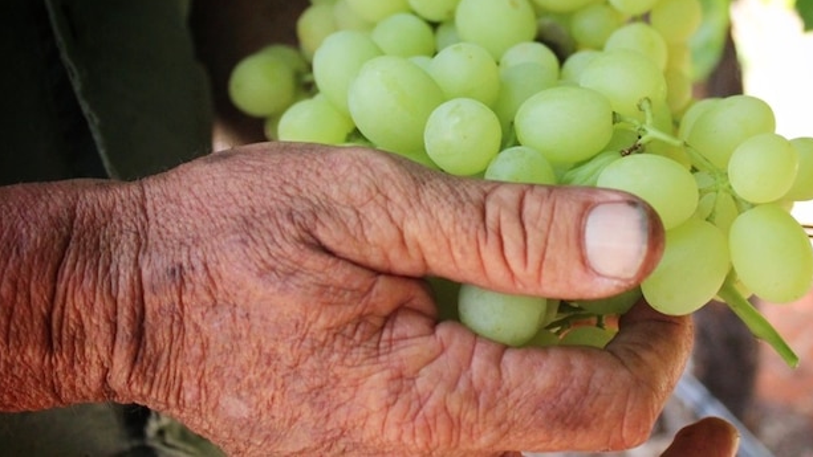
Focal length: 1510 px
From one end to the other, the pale green grape at (688, 268) is roughly 2.5 cm.
The camera is separated from the bunch of green grapes by 37.4 cm.
The real-world width of the grape stem at (756, 322) is close to 0.5 cm.
By my estimate, the pale green grape at (688, 268) is 36.6 cm from the camera.
